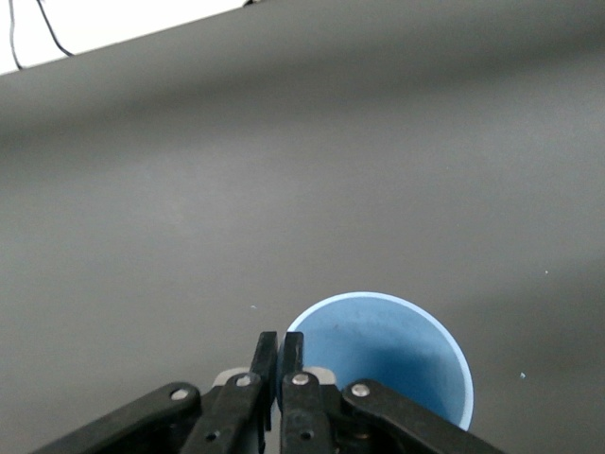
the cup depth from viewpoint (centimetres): 20
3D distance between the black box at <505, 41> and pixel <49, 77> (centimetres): Not in view
